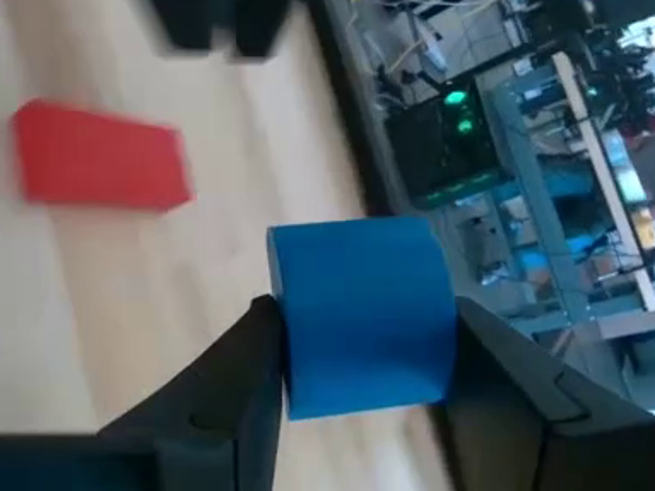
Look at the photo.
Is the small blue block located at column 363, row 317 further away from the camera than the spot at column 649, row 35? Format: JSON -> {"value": false}
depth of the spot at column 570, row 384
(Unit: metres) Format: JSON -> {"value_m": 0.073}
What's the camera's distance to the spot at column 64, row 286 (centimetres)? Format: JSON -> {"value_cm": 17.2}
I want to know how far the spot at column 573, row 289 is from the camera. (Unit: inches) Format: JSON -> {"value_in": 106.6}
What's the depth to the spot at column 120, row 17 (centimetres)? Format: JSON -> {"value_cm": 22.9}
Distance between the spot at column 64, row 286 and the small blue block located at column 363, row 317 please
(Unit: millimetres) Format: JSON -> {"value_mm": 118}
